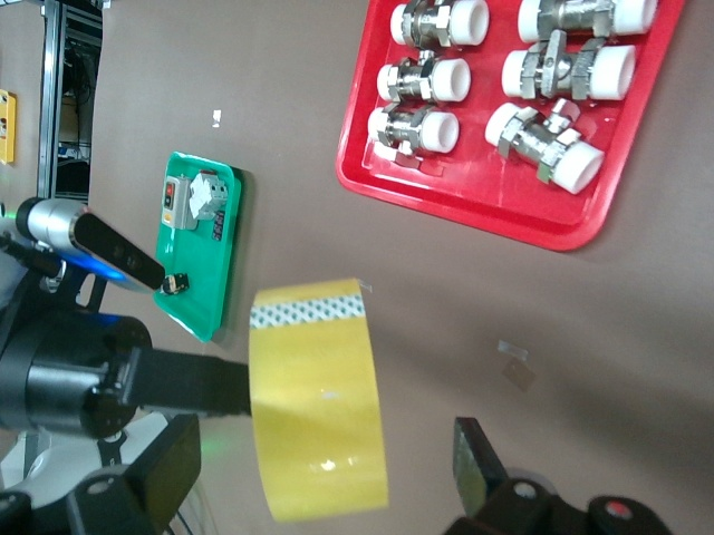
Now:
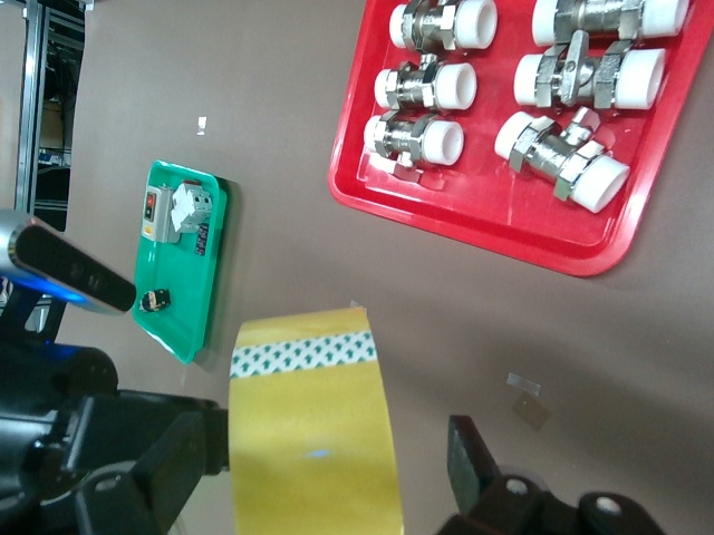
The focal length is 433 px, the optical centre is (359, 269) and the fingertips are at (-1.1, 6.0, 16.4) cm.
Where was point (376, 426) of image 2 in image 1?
[363, 367]
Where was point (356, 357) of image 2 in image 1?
[348, 313]
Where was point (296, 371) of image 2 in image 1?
[301, 323]
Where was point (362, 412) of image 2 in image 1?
[351, 354]
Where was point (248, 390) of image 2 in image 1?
[263, 337]
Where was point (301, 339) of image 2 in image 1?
[305, 300]
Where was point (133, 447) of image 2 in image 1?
[171, 395]
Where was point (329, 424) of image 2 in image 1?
[327, 363]
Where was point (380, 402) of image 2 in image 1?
[366, 347]
